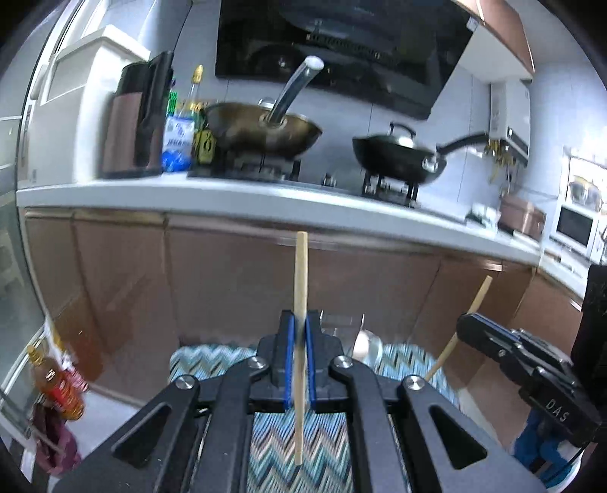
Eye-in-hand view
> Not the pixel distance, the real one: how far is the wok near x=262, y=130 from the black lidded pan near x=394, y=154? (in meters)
0.353 m
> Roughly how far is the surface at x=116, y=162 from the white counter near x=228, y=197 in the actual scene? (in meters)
0.274 m
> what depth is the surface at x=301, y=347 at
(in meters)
0.120 m
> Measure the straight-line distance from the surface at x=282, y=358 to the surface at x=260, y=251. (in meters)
0.319 m
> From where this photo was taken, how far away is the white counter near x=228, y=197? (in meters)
0.345 m
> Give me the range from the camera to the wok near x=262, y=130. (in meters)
0.469 m
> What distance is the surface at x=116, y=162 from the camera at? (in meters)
0.329 m
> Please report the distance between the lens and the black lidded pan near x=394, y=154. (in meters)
0.556 m
